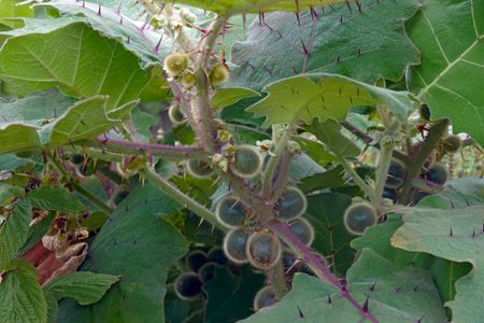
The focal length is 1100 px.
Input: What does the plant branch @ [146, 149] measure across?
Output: about 1.1 cm
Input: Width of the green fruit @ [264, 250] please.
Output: about 3.5 cm
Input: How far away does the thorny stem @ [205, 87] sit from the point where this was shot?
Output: about 107.1 cm
